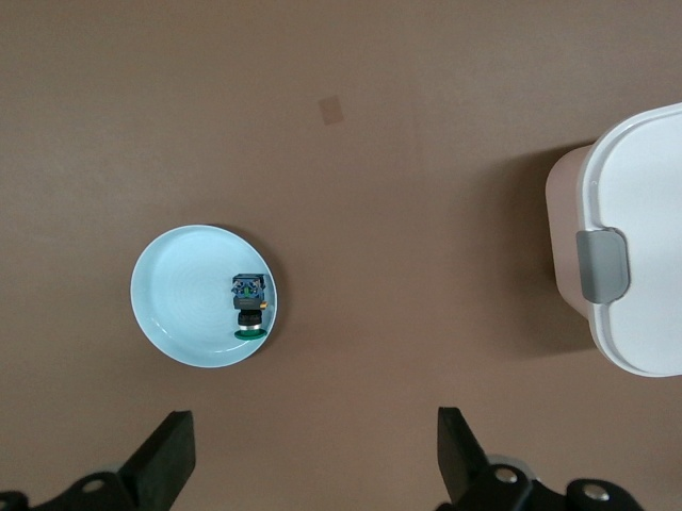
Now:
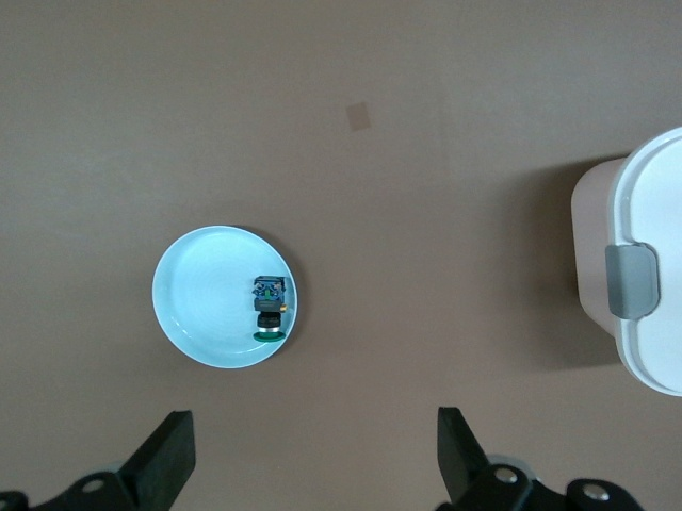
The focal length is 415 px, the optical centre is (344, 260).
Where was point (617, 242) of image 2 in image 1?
[587, 227]
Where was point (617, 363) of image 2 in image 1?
[593, 347]
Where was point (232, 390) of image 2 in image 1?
[216, 389]
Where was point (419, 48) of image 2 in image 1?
[389, 39]
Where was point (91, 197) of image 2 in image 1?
[63, 200]
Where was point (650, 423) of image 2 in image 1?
[629, 404]
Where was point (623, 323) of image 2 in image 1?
[596, 307]
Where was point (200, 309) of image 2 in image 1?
[180, 309]
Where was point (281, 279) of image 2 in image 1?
[260, 276]
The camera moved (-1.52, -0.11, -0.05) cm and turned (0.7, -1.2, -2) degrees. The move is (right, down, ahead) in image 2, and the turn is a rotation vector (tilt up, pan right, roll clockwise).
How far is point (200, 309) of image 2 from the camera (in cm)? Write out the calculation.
In image 1: (180, 309)
Lens distortion: small
Corrected for the turn = (180, 309) rotated by (-0.7, 1.2, 2) degrees = (188, 308)
Disparity in x = 188 − 200 = -12 px
Pixels from centre = 188 − 344 = -156 px
Depth = (focal length × move right − pixels from centre × move ahead) ÷ disparity = (415 × (-1.52) − (-156) × (-0.05)) ÷ (-12) = (-630.8 − 7.8) ÷ (-12) = -638.6 ÷ (-12) = 53.2 cm
